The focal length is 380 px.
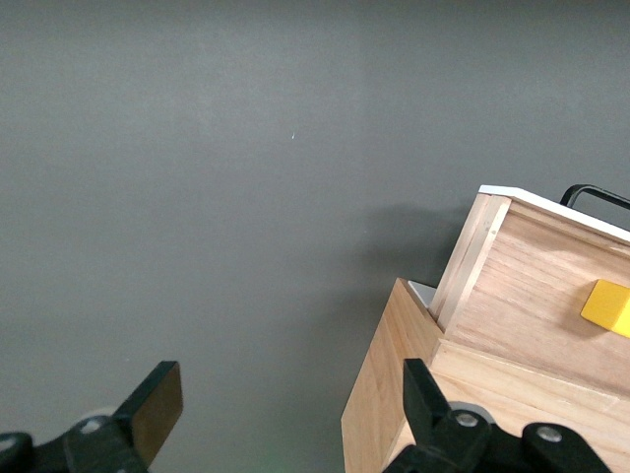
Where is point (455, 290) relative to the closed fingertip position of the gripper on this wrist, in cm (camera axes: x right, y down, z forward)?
(15.8, -0.9, 24.5)

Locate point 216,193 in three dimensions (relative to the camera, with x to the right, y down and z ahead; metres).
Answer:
(-0.147, -0.068, 0.548)

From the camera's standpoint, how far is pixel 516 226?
42.5 cm

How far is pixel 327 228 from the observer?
559 mm

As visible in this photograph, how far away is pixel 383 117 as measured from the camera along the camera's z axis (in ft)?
1.72

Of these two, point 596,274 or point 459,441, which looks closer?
point 459,441

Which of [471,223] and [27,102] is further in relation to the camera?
[27,102]

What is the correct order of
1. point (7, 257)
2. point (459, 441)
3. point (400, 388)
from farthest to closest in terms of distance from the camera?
point (7, 257), point (400, 388), point (459, 441)

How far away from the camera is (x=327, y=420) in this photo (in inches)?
24.80

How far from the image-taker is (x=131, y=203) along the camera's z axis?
552 millimetres

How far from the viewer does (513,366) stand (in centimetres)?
36.8

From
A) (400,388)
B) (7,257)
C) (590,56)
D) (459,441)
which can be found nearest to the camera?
(459,441)

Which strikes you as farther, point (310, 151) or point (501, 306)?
point (310, 151)

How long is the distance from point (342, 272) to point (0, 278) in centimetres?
52.3

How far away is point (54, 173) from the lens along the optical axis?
0.54 m

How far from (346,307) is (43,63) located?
1.778ft

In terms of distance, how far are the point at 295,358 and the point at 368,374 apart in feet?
0.40

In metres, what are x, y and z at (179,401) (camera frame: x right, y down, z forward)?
(-0.054, 0.063, 0.148)

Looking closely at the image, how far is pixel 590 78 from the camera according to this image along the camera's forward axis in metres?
0.51

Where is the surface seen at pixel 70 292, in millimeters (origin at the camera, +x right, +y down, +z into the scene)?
(-382, 79, 584)

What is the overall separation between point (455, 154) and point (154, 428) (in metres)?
0.51

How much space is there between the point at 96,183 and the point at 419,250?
480 mm

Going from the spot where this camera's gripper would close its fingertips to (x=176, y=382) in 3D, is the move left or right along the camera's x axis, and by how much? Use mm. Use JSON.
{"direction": "left", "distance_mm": 45}

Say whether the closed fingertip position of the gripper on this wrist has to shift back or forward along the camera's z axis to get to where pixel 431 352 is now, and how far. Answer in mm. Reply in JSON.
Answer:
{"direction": "forward", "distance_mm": 211}

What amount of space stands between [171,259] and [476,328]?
1.416 feet

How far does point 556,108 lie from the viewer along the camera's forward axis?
519 mm

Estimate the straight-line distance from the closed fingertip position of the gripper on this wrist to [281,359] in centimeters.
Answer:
46.2
